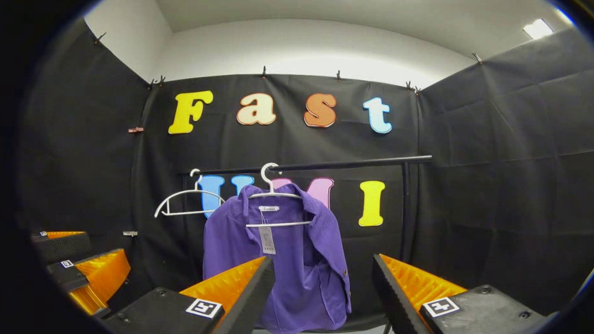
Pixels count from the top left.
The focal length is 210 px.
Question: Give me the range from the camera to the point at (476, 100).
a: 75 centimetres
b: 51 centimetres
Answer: a

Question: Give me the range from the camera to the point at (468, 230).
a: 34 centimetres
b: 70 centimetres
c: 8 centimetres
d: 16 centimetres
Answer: b

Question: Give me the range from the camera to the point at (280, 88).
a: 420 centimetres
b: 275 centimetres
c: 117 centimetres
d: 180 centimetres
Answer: c

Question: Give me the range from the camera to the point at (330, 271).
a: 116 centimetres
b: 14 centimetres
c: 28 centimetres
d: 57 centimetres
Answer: d

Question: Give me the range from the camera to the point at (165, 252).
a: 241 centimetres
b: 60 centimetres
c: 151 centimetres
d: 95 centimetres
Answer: d

